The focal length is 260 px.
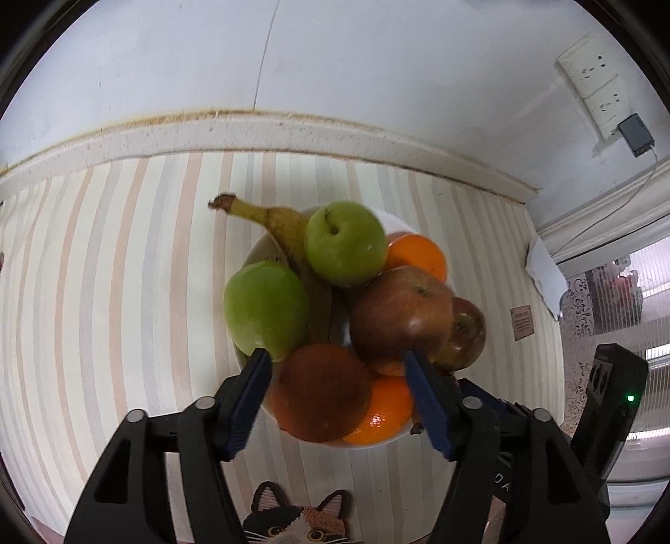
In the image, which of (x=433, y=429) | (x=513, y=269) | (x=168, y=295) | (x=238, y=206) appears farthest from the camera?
(x=513, y=269)

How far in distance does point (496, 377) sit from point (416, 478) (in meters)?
0.166

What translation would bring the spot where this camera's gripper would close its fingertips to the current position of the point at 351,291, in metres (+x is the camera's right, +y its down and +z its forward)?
(0.010, -0.030, 0.035)

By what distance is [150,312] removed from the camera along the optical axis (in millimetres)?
170

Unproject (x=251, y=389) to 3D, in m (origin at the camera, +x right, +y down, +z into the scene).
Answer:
(-0.031, 0.039, 0.085)

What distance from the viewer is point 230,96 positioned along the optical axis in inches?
7.03

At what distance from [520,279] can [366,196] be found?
295 millimetres

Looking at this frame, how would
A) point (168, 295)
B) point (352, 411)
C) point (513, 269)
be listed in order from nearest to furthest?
point (352, 411)
point (168, 295)
point (513, 269)

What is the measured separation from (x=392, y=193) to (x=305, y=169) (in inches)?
4.18

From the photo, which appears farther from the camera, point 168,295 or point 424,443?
point 424,443

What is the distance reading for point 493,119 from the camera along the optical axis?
0.748 ft

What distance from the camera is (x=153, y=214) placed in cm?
18.9

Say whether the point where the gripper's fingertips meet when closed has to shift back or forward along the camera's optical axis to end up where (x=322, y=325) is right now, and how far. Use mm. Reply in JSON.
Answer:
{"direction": "forward", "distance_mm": 35}

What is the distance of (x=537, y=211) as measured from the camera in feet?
1.408

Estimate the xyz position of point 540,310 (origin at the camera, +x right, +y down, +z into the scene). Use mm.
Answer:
(364, 49, 352)

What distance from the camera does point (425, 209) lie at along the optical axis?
301 millimetres

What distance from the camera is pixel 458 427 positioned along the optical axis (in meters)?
0.067

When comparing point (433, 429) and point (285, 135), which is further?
point (285, 135)

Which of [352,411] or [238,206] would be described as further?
[238,206]

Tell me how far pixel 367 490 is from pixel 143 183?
1.227 ft

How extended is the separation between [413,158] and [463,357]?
0.249 meters

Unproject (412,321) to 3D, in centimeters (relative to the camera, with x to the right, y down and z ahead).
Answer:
(4.0, 2.0, 13.1)

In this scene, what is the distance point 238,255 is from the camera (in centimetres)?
21.0

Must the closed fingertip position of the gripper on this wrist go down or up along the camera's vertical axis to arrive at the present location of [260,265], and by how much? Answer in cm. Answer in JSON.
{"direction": "up", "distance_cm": 4.6}

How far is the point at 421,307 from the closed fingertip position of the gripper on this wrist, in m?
0.051

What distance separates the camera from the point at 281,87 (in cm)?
18.3

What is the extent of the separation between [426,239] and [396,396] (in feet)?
0.429
